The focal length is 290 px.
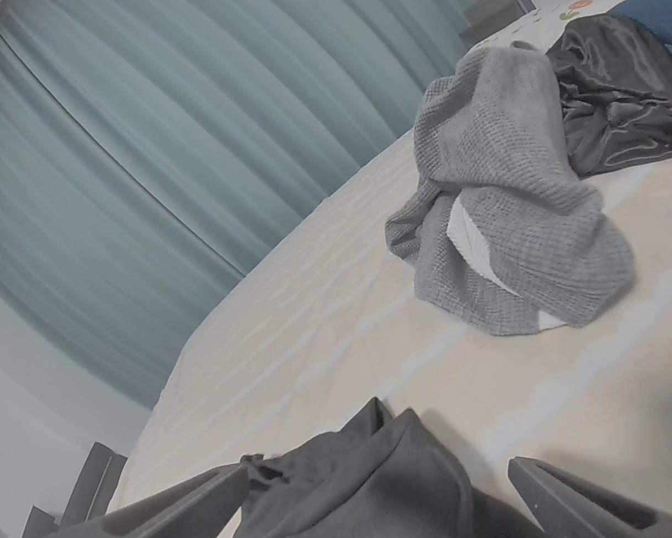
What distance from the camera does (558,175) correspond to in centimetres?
11.8

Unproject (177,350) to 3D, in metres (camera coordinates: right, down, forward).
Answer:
(-1.072, 0.503, 1.757)

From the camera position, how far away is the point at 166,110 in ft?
3.804

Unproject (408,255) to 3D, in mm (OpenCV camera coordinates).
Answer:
(73, -15, 287)

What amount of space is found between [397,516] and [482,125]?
0.211 m

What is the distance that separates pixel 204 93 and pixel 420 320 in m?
1.396

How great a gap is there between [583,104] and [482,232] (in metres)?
0.170

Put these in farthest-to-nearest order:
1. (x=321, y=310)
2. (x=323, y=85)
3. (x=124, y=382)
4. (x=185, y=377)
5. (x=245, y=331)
(x=124, y=382), (x=323, y=85), (x=185, y=377), (x=245, y=331), (x=321, y=310)

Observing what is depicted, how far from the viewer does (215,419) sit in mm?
365

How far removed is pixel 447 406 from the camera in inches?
5.45

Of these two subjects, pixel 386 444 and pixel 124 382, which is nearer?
pixel 386 444

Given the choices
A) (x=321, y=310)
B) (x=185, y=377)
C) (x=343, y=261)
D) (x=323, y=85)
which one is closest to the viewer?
(x=321, y=310)

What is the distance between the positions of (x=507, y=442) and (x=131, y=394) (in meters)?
2.724

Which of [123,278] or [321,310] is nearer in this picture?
[321,310]

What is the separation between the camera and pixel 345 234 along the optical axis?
51.9 centimetres

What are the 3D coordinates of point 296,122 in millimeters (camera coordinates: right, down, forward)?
(-177, -636, 1215)

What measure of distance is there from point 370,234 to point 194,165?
118.9 cm

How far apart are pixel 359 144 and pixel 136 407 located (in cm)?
246.7

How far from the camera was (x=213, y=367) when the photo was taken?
1.856ft

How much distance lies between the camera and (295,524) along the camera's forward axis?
129 millimetres

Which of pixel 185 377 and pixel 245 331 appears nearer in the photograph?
pixel 245 331

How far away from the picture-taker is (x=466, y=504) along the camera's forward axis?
84mm

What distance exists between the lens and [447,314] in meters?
0.190
